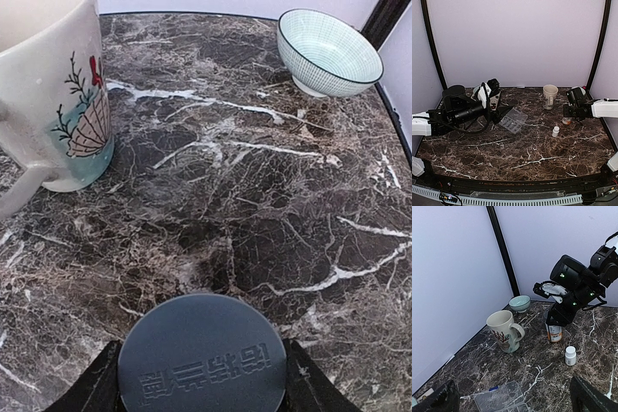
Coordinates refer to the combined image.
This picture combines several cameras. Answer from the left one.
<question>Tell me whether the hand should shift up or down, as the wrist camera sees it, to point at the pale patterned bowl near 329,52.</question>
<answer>up</answer>
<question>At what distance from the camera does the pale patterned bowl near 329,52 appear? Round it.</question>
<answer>27 cm</answer>
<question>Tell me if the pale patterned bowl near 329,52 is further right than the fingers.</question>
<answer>yes</answer>
